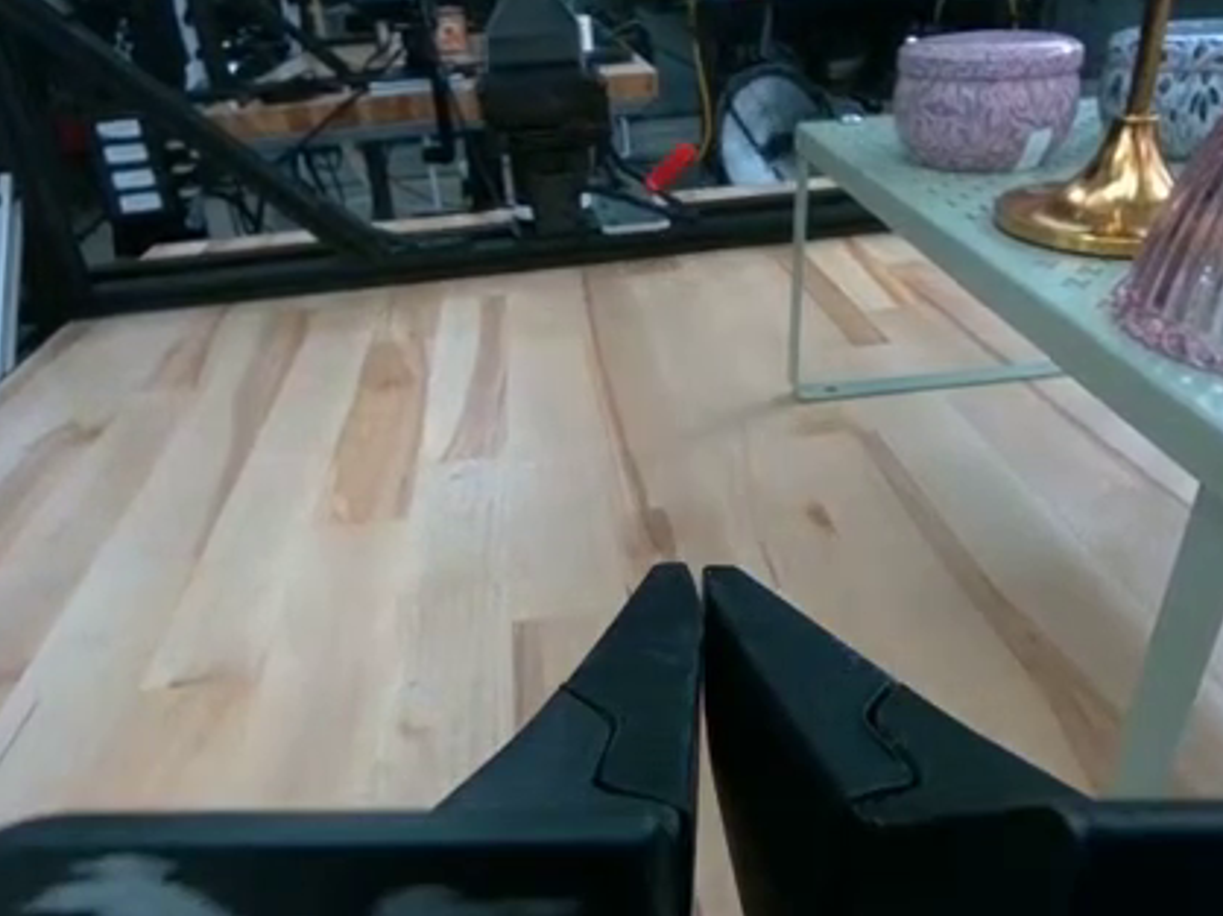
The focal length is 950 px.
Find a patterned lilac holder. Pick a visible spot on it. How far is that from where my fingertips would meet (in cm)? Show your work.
Where the fingertips would meet: at (719, 618), depth: about 10.9 cm
Patterned lilac holder: at (984, 80), depth: about 31.3 cm
Forward = object depth - fingertip depth = 31.3 - 10.9 = 20.4 cm
Right of the fingertips: about 10.8 cm
Down from the fingertips: about -14.3 cm
Total distance = sqrt(forward^2 + right^2 + down^2) = sqrt(20.4^2 + 10.8^2 + (-14.3)^2) = 27.2 cm
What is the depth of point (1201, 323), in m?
0.184
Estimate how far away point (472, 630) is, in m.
0.348
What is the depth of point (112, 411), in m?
0.541
